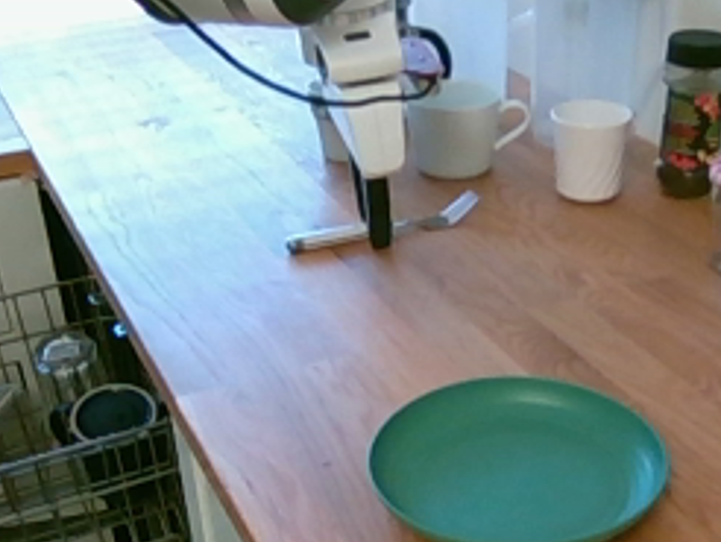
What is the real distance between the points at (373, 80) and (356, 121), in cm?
3.6
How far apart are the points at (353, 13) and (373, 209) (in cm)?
17.5
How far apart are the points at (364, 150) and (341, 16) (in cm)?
11.0
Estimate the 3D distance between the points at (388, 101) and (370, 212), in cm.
13.1
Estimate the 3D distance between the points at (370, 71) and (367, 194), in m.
0.13
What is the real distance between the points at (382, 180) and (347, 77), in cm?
11.9
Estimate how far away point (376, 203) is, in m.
1.02
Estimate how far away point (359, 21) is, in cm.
92.6
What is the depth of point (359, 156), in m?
0.93
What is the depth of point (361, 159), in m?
0.93
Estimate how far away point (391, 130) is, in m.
0.93
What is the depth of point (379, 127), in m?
0.92
